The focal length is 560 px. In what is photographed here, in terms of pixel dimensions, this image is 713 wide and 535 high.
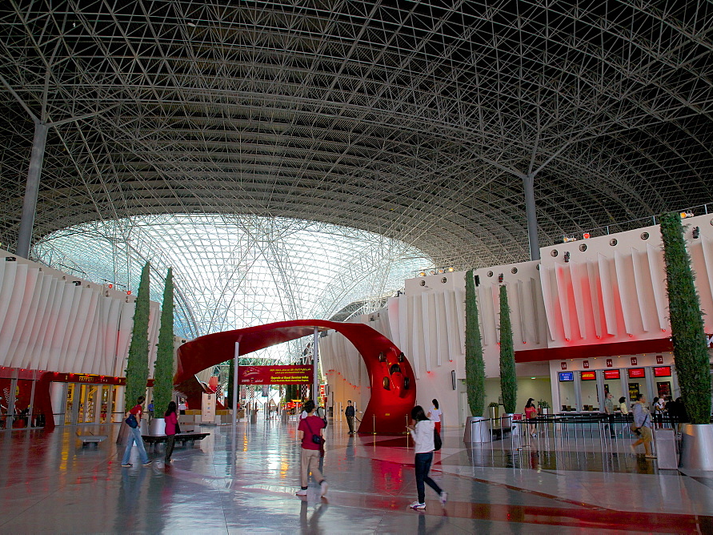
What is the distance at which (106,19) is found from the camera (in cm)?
2774

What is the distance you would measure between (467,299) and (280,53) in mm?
16384

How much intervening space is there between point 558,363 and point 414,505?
22693mm

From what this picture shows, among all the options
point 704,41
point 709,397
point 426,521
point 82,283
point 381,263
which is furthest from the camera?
point 381,263

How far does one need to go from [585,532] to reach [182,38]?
96.6ft

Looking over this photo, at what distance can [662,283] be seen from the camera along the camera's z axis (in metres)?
24.1

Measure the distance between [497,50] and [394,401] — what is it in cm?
1880

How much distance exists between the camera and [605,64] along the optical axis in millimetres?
31305

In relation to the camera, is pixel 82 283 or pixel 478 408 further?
pixel 82 283

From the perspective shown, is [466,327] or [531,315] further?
[531,315]

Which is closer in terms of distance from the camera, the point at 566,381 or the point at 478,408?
the point at 478,408

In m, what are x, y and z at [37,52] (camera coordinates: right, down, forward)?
(-16.97, -11.43, 29.89)

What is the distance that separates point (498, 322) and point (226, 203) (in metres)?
28.8

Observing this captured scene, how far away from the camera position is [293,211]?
5172 centimetres

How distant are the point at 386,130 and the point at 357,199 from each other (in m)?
9.97

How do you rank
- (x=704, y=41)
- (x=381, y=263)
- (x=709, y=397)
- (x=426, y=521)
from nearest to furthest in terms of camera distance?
(x=426, y=521), (x=709, y=397), (x=704, y=41), (x=381, y=263)

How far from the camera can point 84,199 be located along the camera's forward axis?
49232 millimetres

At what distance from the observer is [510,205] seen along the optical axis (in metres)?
50.8

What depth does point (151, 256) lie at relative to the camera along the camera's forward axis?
63219 millimetres

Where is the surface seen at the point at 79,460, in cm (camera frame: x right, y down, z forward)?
(-687, 480, 1394)

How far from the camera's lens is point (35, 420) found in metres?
31.7

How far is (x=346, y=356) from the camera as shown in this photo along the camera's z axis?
3961cm

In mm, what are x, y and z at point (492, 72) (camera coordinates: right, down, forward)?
(8076, -11553, 32785)
